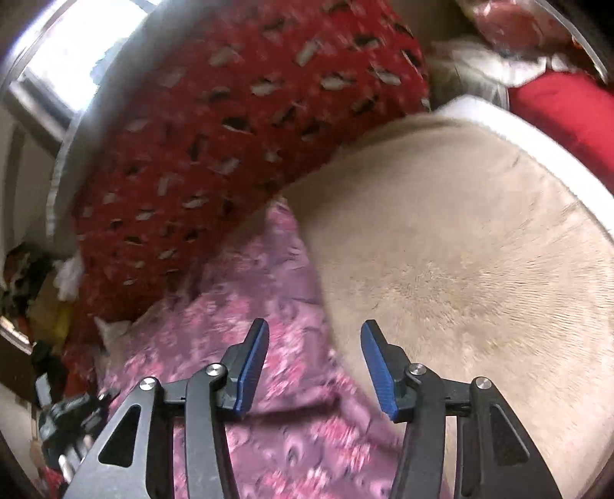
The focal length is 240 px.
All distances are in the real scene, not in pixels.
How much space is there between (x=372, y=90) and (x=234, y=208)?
28.1cm

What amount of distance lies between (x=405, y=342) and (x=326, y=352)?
0.196 ft

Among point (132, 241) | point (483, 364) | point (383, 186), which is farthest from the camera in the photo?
point (132, 241)

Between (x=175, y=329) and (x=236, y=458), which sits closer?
(x=236, y=458)

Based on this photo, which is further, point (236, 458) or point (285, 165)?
point (285, 165)

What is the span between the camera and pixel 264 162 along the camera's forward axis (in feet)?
1.047

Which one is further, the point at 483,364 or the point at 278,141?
the point at 278,141

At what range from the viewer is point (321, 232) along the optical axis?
0.231 metres

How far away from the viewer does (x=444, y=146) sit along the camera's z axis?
7.51 inches

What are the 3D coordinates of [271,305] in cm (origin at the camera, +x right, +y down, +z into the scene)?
(-3.7, 4.2, 22.3)

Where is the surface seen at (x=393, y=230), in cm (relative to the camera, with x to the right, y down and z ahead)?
(6.8, -2.6, 18.6)

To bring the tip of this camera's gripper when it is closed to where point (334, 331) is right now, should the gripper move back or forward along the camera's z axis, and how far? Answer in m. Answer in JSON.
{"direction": "forward", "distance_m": 0.046}

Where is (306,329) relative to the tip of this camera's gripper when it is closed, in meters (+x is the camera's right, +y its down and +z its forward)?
(-0.005, 0.019, 0.062)

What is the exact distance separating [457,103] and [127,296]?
776 mm

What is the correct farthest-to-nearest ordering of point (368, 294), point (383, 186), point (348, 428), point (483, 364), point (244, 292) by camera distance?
point (244, 292)
point (383, 186)
point (368, 294)
point (348, 428)
point (483, 364)

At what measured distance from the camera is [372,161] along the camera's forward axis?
9.39 inches

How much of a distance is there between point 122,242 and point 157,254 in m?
0.081

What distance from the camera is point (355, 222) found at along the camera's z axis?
0.698ft

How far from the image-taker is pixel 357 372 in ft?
0.487

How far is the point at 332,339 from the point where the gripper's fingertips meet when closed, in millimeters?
51

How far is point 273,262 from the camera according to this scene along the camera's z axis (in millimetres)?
251

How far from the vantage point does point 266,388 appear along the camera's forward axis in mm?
181

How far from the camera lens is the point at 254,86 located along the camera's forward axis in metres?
0.233

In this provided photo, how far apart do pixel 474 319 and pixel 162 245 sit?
47.0 cm

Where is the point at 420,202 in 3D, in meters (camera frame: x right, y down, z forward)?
(0.094, -0.051, 0.182)

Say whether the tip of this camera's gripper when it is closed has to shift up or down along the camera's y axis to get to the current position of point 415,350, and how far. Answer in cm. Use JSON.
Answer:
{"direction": "down", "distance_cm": 2.2}

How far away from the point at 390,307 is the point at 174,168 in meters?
0.336
